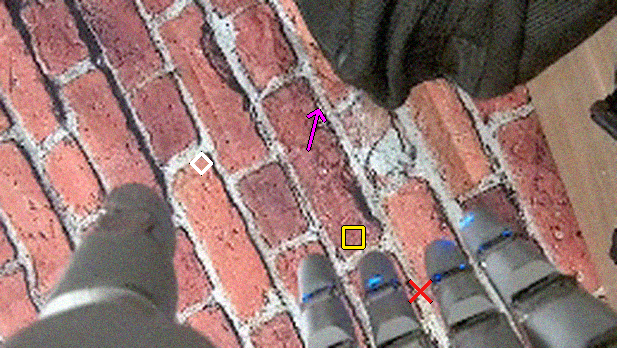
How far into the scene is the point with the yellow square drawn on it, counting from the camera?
About 23.4 inches.
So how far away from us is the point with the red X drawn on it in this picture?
About 22.4 inches.
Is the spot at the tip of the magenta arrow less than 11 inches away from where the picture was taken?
Nope.
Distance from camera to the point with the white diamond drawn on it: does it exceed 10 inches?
Yep.
